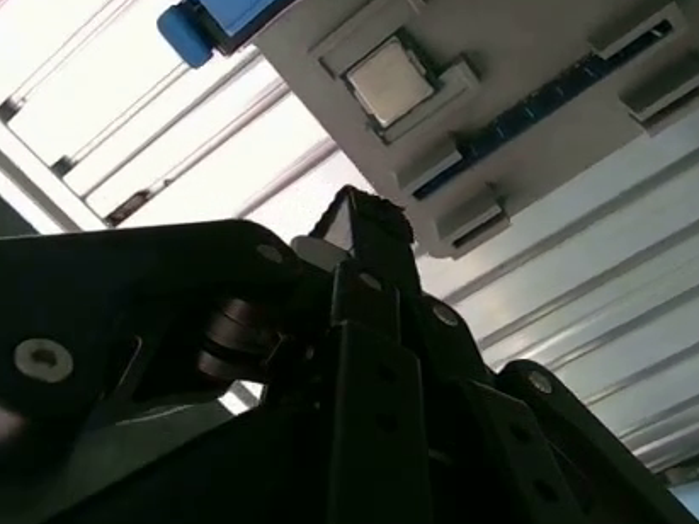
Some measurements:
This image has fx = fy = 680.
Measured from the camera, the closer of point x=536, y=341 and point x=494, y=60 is point x=494, y=60.
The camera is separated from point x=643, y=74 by 33 cm.
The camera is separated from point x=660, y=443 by 46 cm.
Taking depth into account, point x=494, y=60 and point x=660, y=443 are 29 cm apart.
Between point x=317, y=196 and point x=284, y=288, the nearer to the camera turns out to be point x=284, y=288.
